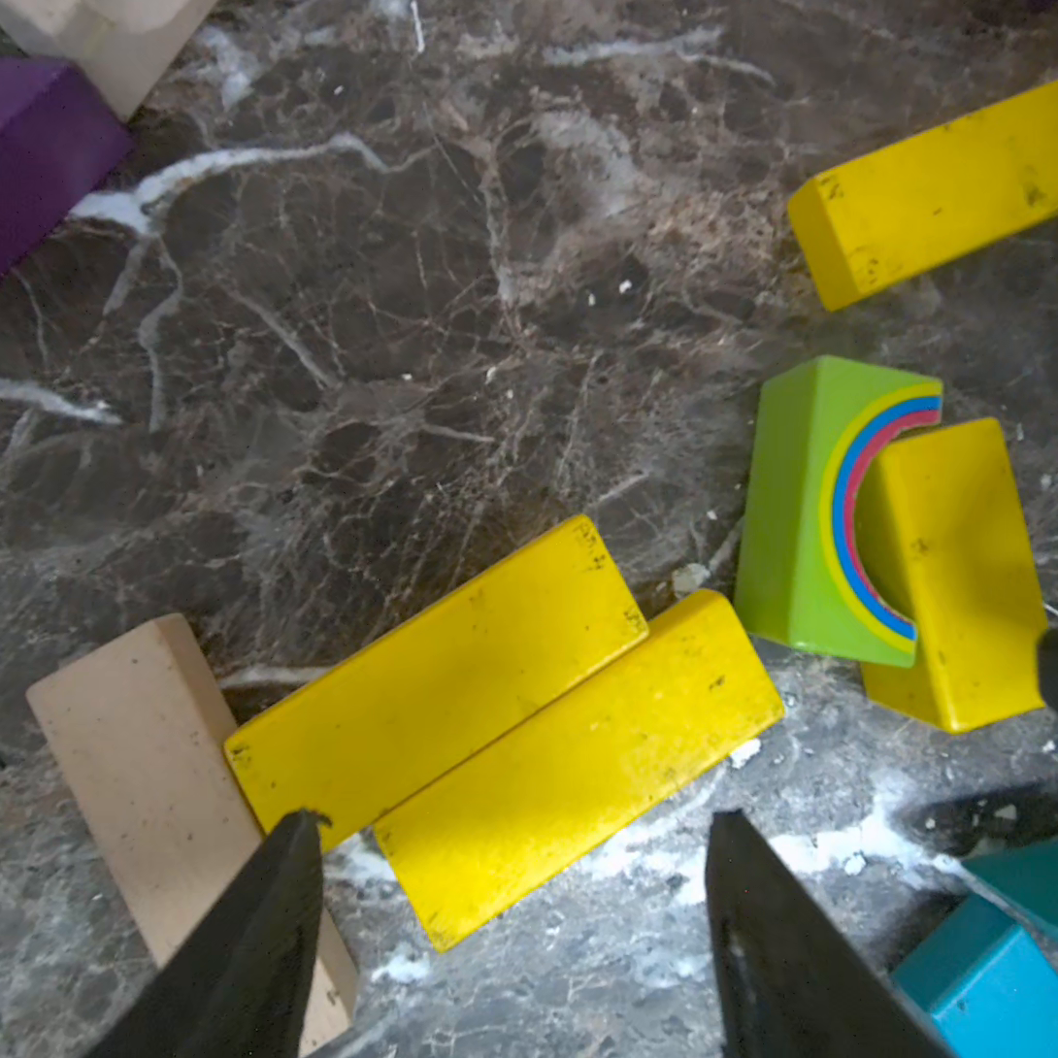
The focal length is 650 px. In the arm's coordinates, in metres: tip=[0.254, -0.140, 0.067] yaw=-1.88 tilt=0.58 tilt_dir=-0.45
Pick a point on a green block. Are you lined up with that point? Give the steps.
Green block: pixel (839, 406)
Where the gripper would land: (491, 752)
Gap right in the image ~ 0.072 m
Gap up in the image ~ 0.068 m
Image right, in the arm's axes = (cos(yaw), sin(yaw)) = (cos(-1.88), sin(-1.88)) = (-0.304, -0.953)
Image up, in the arm's axes = (-sin(yaw), cos(yaw)) = (0.953, -0.304)
Move = gap right * image right + gap up * image up = 0.072 * (-0.304, -0.953) + 0.068 * (0.953, -0.304) = (0.043, -0.089) m
Goal = tip + move = (0.254, -0.140) + (0.043, -0.089) = (0.297, -0.229) m
Length of the move = sqrt(0.043**2 + (-0.089)**2) = 0.099 m
Lined up (within 0.02 m)? 0.099 >= 0.02, so no
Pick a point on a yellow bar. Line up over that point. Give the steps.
Yellow bar: pixel (606, 754)
Where the gripper would land: (491, 752)
Gap right in the image ~ 0.024 m
Gap up in the image ~ -0.001 m
Image right, in the arm's axes = (cos(yaw), sin(yaw)) = (cos(-1.88), sin(-1.88)) = (-0.304, -0.953)
Image up, in the arm's axes = (-sin(yaw), cos(yaw)) = (0.953, -0.304)
Move = gap right * image right + gap up * image up = 0.024 * (-0.304, -0.953) + (-0.001) * (0.953, -0.304) = (-0.008, -0.023) m
Goal = tip + move = (0.254, -0.140) + (-0.008, -0.023) = (0.246, -0.163) m
Length of the move = sqrt((-0.008)**2 + (-0.023)**2) = 0.024 m
Lined up to begin with (within 0.02 m)? 0.024 >= 0.02, so no
